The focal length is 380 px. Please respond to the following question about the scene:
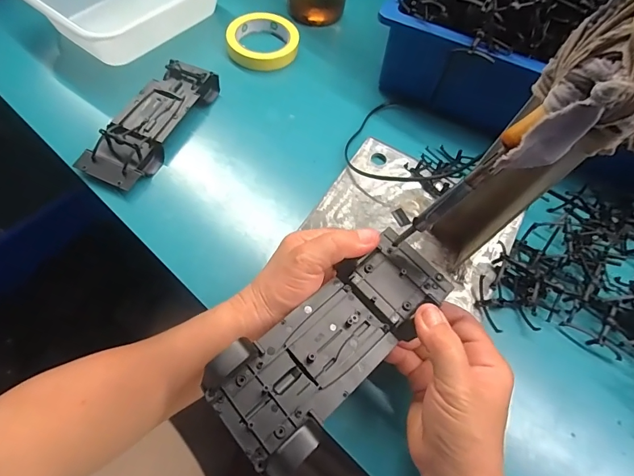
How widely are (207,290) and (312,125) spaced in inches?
9.76

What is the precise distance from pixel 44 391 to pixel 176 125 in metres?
0.296

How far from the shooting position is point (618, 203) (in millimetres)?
472

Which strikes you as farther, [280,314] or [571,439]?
[571,439]

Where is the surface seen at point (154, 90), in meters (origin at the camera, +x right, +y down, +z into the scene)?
(-0.199, -0.179, 0.444)

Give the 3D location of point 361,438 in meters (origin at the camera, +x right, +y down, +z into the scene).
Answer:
(0.034, 0.160, 0.318)

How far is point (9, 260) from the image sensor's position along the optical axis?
2.647 ft

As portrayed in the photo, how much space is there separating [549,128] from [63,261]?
3.315 feet

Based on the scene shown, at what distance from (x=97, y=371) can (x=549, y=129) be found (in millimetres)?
329

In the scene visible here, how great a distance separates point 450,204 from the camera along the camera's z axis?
0.903 feet

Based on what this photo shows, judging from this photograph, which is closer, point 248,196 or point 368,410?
point 368,410

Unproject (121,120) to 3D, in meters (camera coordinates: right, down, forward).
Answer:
(-0.224, -0.135, 0.415)

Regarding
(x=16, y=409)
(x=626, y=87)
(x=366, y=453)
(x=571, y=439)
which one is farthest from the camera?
(x=571, y=439)

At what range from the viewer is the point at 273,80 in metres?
0.521

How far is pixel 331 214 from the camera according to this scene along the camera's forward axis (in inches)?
16.20

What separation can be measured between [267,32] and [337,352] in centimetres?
48.3

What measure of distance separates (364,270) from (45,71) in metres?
0.496

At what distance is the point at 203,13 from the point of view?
0.538 metres

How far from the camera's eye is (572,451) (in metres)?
0.339

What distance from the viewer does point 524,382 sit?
14.29 inches

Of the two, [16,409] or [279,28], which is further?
[279,28]

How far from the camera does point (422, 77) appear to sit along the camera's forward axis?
472 millimetres

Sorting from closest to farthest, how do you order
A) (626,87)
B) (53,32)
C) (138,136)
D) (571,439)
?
(626,87) < (571,439) < (138,136) < (53,32)
